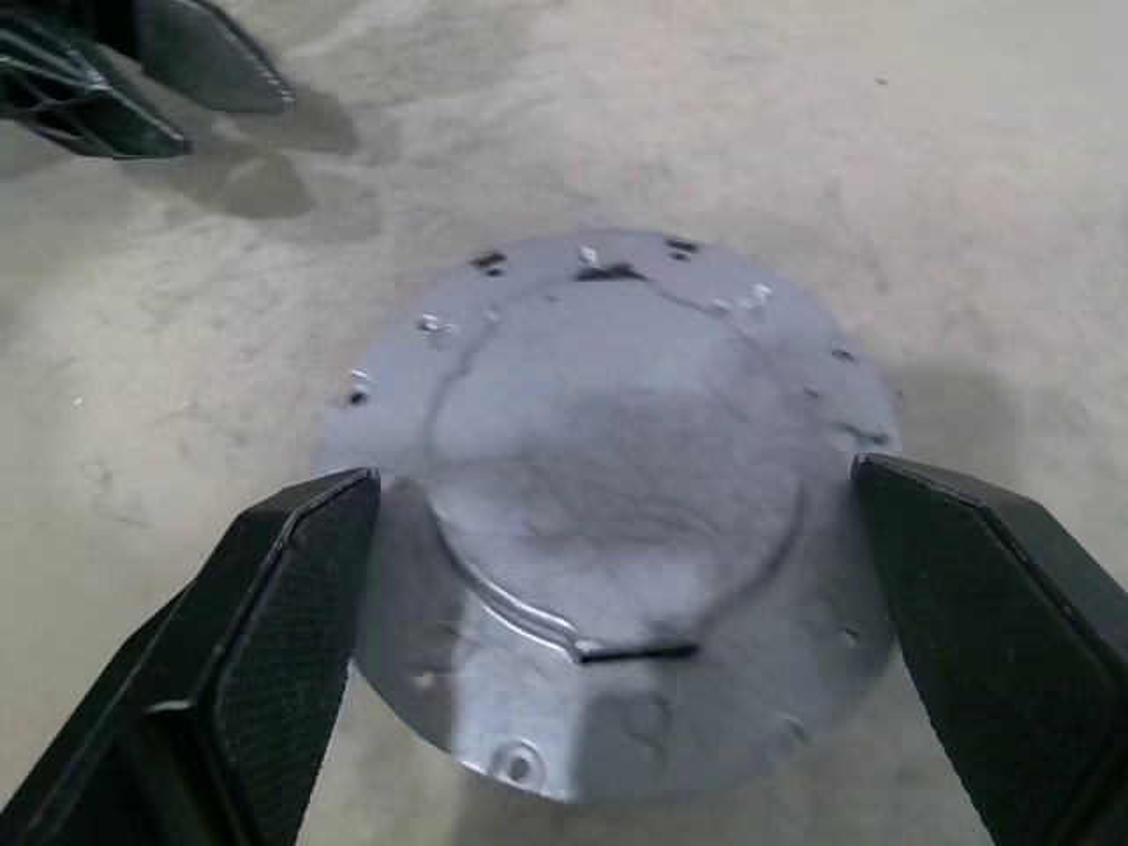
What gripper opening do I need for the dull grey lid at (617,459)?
6.9 centimetres

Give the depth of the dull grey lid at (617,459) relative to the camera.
10.1 centimetres

